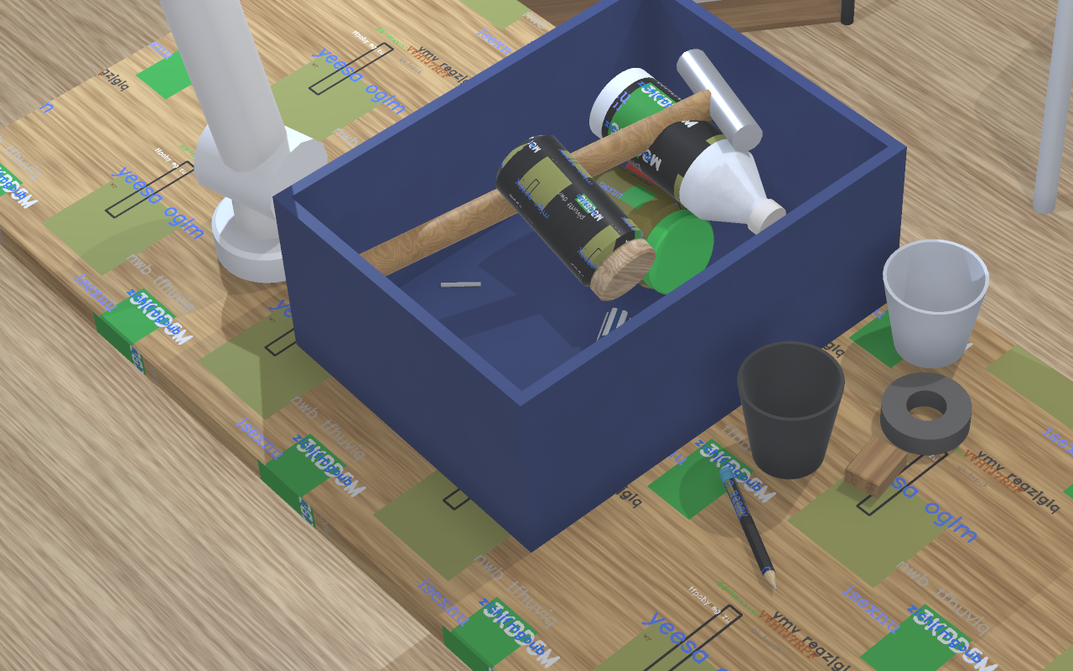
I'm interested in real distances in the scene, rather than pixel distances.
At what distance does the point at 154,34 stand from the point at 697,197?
167.3 cm

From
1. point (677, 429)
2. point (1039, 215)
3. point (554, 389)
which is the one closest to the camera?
point (554, 389)

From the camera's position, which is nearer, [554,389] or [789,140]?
[554,389]

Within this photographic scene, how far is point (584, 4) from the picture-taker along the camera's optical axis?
3621 mm

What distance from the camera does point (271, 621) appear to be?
2.939 metres

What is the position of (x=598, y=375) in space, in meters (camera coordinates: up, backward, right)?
(-0.030, -1.973, 0.046)

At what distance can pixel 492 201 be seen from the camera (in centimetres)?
212.8

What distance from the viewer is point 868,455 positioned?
2079 millimetres

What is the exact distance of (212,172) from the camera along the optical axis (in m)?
2.206

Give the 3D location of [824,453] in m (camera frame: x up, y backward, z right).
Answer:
(-0.092, -2.086, 0.226)

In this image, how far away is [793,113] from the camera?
217.7 cm

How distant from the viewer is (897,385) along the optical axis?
2125 mm

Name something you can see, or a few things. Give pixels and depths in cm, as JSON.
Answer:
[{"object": "pencil", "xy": [748, 525], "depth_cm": 204.6}]

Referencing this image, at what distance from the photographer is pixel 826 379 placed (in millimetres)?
2074

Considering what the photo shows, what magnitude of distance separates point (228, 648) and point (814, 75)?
1.151 metres

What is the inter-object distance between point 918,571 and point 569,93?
52.1 centimetres

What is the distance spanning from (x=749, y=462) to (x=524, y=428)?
0.783 feet

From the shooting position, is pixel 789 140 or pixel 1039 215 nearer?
pixel 789 140
